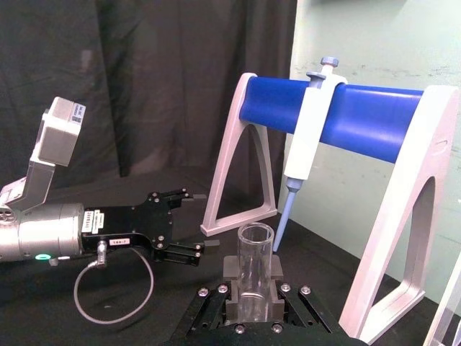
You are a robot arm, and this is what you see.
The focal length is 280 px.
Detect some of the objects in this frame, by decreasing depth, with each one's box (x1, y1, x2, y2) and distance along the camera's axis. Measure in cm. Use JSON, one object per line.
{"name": "white and blue pipette", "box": [273, 57, 346, 252], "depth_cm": 30.5}
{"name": "blue and white rack", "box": [201, 63, 460, 343], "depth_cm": 24.6}

